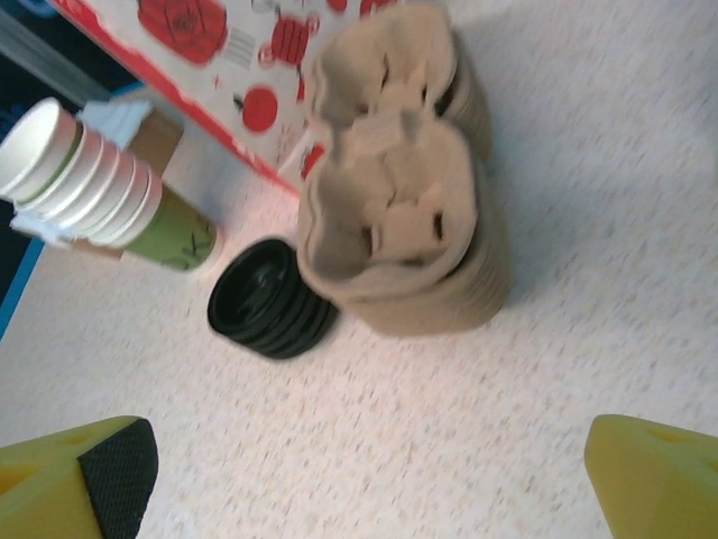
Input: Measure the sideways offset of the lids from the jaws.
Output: Left by 6.5cm
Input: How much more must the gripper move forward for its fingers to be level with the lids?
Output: 20.4cm
